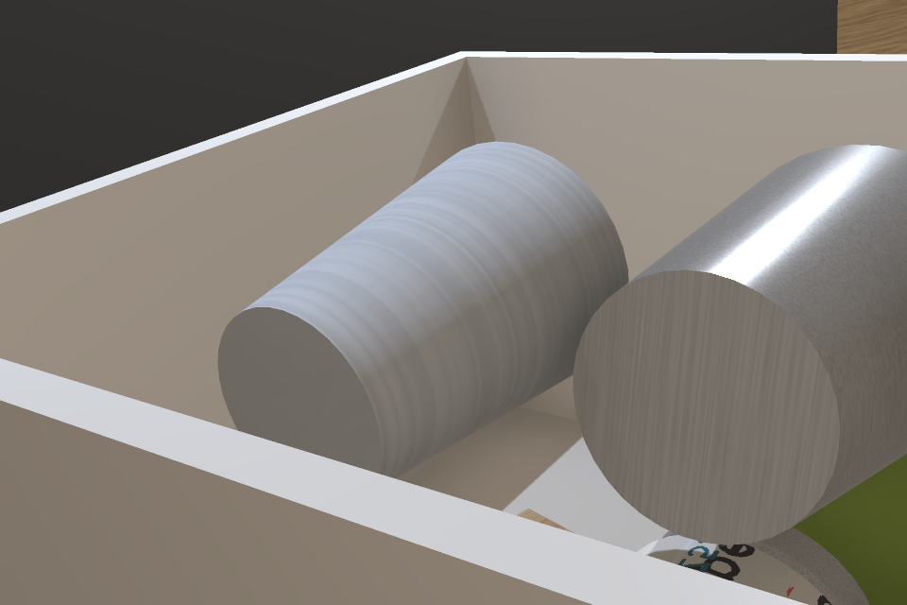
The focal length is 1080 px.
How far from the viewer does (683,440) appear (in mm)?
231

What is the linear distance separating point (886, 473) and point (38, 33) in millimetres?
661

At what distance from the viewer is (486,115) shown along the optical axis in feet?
1.528

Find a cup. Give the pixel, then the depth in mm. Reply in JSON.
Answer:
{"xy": [759, 354], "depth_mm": 216}

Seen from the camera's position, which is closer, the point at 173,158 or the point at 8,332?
the point at 8,332

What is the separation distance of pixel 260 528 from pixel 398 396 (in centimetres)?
5.9

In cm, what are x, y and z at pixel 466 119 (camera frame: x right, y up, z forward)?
(0.5, 7.9, 46.7)

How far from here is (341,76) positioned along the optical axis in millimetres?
808

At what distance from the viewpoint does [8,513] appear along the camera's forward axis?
20.8 centimetres

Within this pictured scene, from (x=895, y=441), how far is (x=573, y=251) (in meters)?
0.082

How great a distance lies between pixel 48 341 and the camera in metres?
0.317

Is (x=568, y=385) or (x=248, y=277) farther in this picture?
(x=568, y=385)

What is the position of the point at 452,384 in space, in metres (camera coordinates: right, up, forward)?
(0.000, -0.017, 0.222)

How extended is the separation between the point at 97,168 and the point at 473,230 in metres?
0.632

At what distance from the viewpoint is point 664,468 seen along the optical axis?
0.236 meters

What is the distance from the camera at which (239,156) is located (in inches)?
14.42

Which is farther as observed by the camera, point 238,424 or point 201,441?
point 238,424

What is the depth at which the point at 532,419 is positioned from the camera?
0.506m
